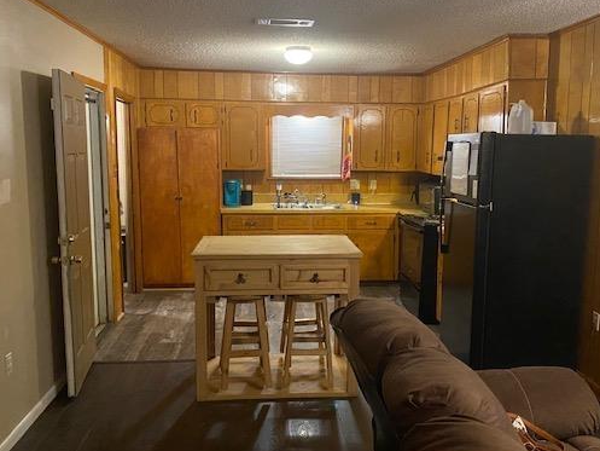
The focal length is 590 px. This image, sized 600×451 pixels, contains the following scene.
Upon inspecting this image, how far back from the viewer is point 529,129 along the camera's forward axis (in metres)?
3.70

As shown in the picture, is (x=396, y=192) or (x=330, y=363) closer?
(x=330, y=363)

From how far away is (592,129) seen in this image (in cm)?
358

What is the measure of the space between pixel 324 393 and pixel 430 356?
2.11 meters

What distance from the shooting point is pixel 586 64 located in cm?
368

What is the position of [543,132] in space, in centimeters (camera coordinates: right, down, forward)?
(158, -60, 380)

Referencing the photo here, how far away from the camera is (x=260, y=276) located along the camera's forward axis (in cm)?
332

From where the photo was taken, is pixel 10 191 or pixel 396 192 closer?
pixel 10 191

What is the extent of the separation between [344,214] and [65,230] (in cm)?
347

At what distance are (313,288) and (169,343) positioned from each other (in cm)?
174

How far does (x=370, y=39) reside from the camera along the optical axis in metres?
4.49

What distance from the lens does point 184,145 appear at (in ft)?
20.1

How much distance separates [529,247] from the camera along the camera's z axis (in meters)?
3.46

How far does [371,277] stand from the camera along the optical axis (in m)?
6.45

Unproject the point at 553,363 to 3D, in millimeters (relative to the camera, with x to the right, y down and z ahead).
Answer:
(1544, 838, 3544)

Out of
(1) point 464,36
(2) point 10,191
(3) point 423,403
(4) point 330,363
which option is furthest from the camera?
(1) point 464,36

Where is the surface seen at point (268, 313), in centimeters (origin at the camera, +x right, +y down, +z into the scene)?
(-28, 80, 540)

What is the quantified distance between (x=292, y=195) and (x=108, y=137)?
2.51 m

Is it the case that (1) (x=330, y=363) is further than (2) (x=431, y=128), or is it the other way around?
(2) (x=431, y=128)

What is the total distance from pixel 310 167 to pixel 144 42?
8.65 ft

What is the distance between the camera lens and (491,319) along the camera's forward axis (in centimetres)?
350

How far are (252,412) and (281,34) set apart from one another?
2659mm

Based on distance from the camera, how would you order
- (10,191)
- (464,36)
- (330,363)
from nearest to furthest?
(10,191) < (330,363) < (464,36)
